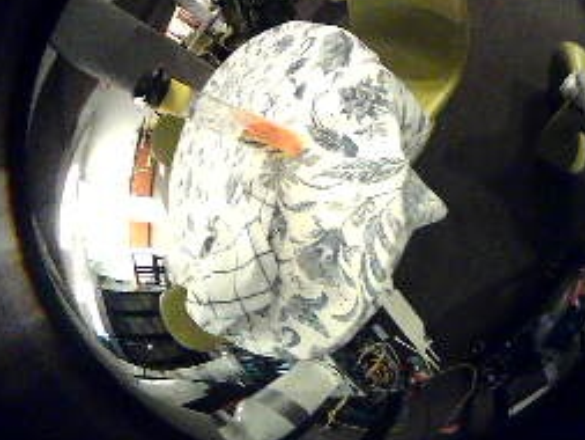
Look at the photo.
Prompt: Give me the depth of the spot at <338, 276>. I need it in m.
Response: About 0.235 m.

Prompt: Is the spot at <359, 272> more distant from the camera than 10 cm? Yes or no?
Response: Yes.

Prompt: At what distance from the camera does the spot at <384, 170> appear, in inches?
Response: Roughly 7.1 in.

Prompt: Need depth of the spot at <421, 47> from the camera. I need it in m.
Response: Approximately 0.243 m.

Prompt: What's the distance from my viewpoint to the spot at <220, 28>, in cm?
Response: Depth: 188.8 cm.

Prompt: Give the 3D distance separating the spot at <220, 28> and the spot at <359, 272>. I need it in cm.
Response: Close to 402.0 cm.

